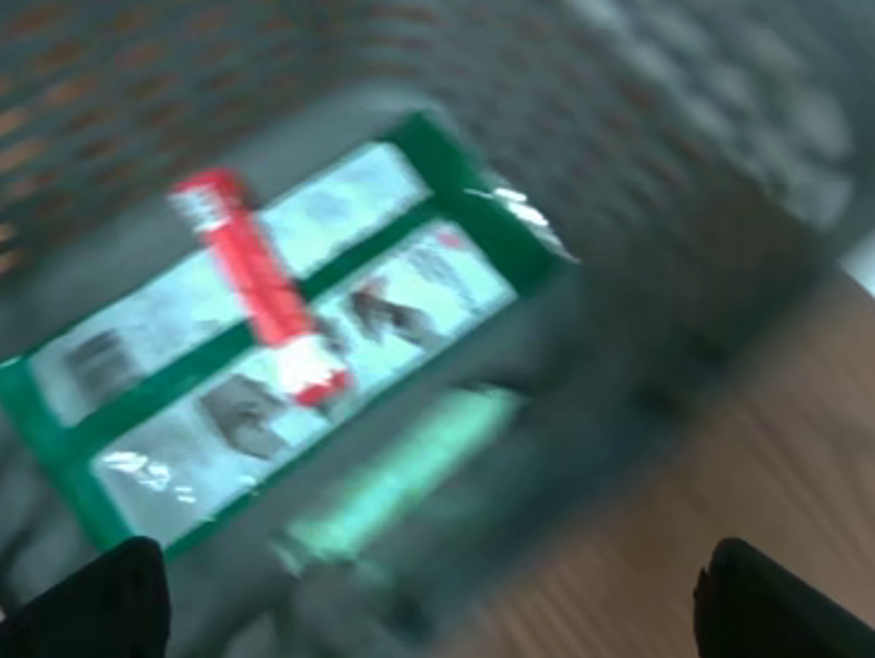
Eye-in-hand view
- How distant is the barcode at (103, 369) from the gripper fingertips?
[A] 192 mm [B] 101 mm [C] 365 mm [D] 53 mm
- C
